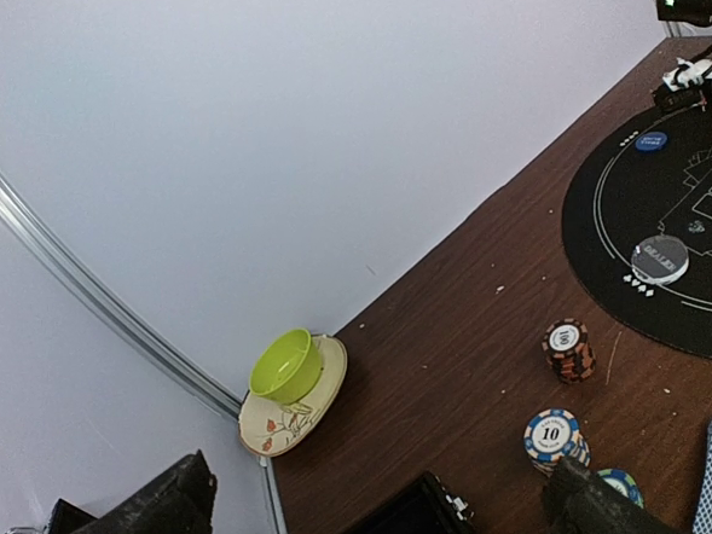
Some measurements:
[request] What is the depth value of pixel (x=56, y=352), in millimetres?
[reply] 373 millimetres
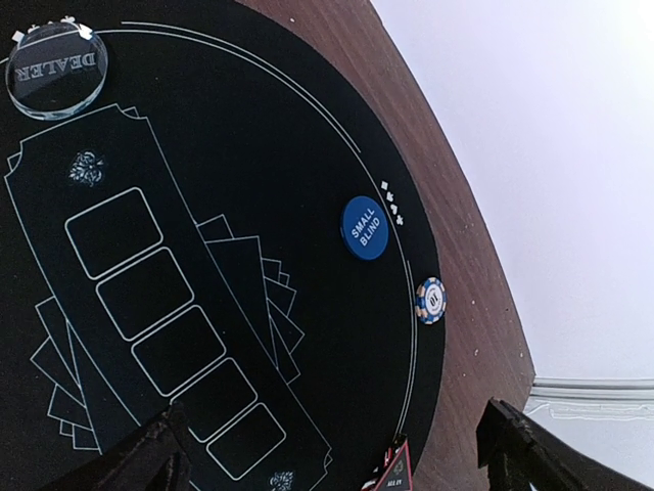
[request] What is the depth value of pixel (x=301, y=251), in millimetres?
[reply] 226 millimetres
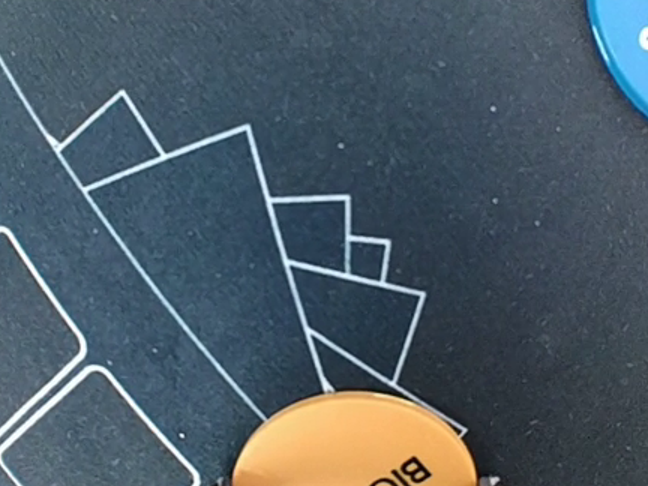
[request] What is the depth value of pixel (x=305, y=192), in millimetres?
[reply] 87 millimetres
